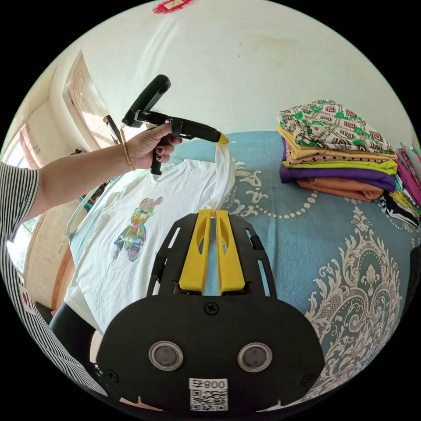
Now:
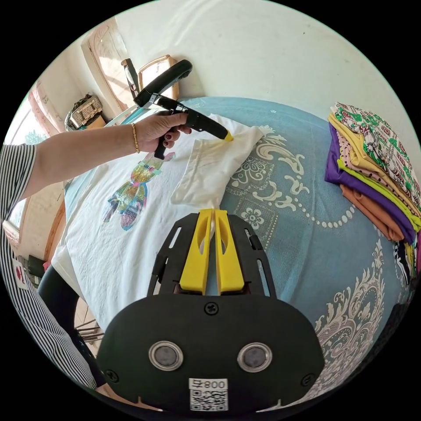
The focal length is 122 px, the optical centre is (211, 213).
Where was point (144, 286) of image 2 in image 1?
hidden
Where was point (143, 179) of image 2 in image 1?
[141, 221]
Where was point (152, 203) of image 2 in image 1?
[151, 237]
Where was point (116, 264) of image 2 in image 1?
[127, 289]
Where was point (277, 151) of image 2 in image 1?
[238, 175]
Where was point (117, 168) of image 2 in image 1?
[117, 216]
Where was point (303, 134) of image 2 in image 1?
[259, 152]
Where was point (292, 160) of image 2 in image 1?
[250, 178]
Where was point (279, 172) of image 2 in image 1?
[241, 190]
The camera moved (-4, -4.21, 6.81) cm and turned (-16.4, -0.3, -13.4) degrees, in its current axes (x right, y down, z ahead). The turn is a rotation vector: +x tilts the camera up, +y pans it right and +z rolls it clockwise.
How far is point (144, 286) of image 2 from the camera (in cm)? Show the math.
Match in image 1: hidden, so can't triangulate
Depth by eye ≈ 17.7 cm
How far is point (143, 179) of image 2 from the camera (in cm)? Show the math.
Match in image 1: (141, 221)
Lens distortion: too large to triangulate
Depth by eye ≈ 29.7 cm
